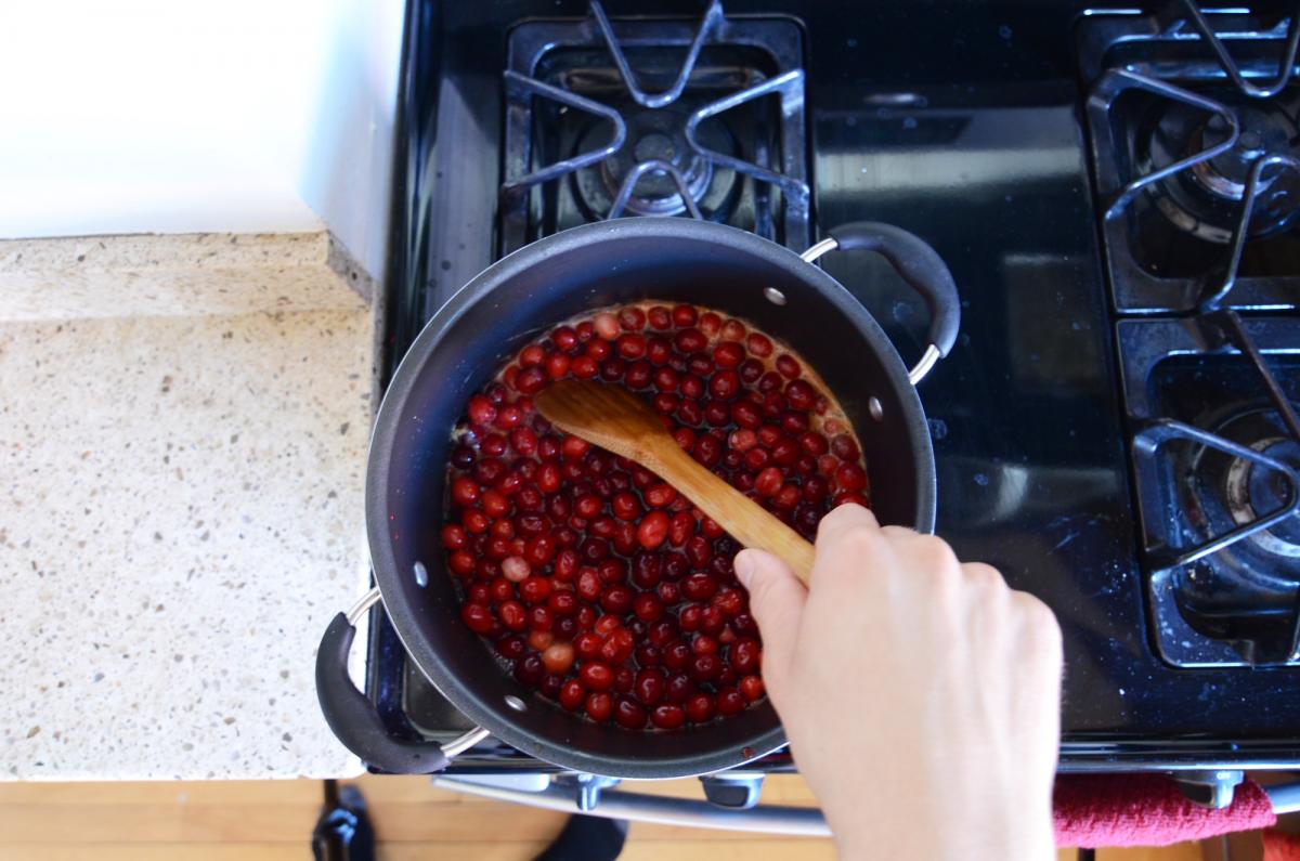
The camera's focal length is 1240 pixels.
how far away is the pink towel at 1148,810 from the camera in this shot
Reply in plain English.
Measured from the camera, the pink towel at 1148,810 is 67.1 centimeters away.
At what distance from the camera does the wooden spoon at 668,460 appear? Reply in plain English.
The photo places the wooden spoon at 668,460 at a depth of 63.8 centimeters.
